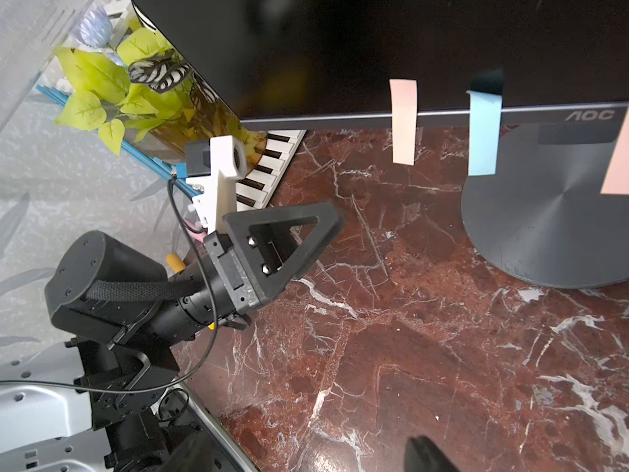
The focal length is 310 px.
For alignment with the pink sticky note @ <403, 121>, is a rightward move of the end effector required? yes
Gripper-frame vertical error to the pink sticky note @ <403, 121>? 0.08 metres up
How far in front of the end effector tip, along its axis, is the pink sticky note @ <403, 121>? approximately 0.22 metres
